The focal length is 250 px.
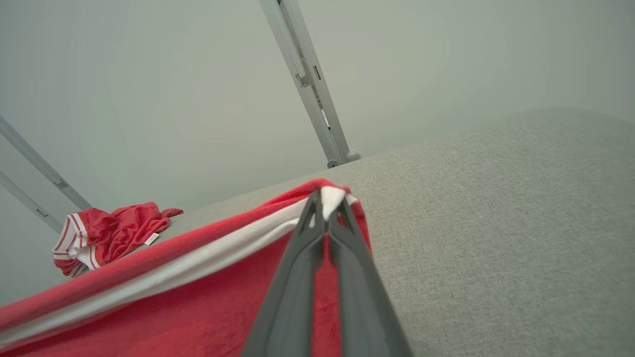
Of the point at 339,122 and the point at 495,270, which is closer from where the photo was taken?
the point at 495,270

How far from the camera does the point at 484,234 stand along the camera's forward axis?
225mm

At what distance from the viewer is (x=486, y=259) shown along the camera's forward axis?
206 millimetres

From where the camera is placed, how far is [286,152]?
754 millimetres

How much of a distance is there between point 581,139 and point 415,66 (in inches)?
15.53

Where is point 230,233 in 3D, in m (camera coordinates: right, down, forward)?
(-0.040, 0.026, 0.115)

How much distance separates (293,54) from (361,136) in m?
0.285

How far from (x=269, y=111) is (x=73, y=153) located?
2.434ft

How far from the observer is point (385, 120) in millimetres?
679

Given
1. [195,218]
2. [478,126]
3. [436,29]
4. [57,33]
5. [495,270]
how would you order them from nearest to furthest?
[495,270] < [478,126] < [195,218] < [436,29] < [57,33]

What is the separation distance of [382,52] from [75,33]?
79.1 centimetres

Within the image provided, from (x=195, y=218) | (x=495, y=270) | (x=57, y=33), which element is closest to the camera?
(x=495, y=270)

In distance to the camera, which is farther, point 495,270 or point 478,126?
point 478,126

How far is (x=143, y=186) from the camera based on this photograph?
2.886 feet

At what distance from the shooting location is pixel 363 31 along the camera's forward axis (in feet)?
1.868

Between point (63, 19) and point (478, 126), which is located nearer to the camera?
point (478, 126)

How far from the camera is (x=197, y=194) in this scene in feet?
2.880

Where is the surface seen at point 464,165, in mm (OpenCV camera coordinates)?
(192, -17, 317)

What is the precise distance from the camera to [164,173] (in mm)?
840

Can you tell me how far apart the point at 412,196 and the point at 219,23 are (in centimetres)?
59.9

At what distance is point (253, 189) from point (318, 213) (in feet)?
2.573

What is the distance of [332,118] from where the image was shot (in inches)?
27.23

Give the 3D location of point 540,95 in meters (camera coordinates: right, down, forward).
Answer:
(0.562, -0.209, 0.595)
